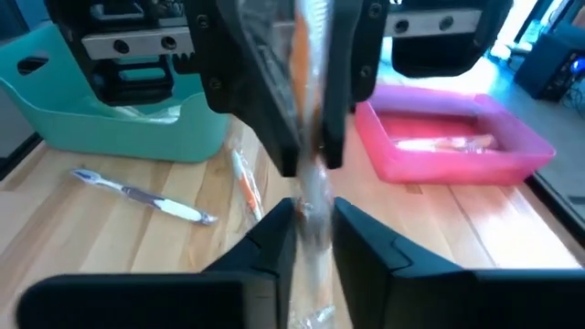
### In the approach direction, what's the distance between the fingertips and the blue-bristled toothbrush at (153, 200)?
Roughly 21.5 centimeters

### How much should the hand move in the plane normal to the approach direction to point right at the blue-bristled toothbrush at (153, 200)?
Left 17.4 centimeters; down 11.0 centimeters

